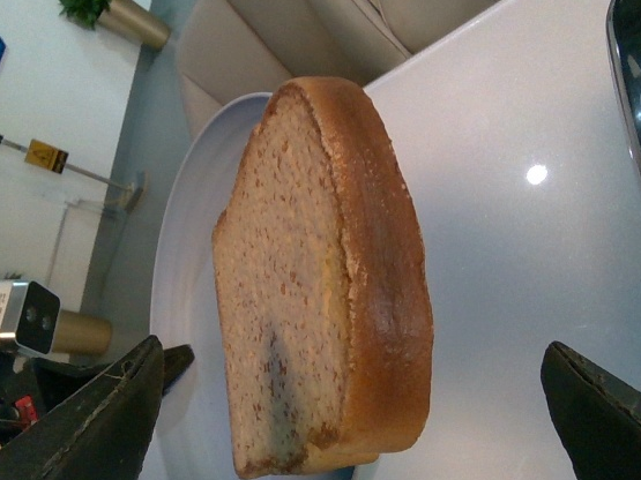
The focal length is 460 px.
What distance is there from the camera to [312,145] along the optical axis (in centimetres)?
10.4

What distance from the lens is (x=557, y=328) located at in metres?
0.37

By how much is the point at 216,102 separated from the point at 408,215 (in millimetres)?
830

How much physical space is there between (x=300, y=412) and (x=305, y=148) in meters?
0.06

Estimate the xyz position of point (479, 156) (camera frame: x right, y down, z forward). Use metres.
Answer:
(0.163, -0.086, 0.474)

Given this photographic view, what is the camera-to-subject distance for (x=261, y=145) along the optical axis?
14.2 cm

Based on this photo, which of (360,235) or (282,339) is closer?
(360,235)

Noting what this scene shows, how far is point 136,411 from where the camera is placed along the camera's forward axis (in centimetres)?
8.5

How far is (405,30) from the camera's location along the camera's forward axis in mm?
620

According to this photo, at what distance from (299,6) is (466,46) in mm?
278

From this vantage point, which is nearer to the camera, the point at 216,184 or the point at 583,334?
the point at 216,184

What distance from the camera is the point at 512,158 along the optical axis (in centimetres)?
44.5

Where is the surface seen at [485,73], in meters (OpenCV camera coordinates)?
(0.179, -0.181, 0.503)

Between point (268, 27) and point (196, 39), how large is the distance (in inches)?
5.25

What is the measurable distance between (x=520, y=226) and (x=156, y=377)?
15.33 inches

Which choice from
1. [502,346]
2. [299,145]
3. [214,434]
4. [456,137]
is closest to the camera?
[299,145]

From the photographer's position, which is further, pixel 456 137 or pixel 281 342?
pixel 456 137

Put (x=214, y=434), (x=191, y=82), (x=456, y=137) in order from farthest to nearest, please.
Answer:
(x=191, y=82) > (x=456, y=137) > (x=214, y=434)

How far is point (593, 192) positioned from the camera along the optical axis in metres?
0.38

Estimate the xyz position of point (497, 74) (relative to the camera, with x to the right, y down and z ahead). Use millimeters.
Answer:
(187, -175, 491)

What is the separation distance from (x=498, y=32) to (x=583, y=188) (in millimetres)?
222

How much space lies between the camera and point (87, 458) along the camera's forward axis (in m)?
0.07

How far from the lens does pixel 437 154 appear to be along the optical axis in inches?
20.27
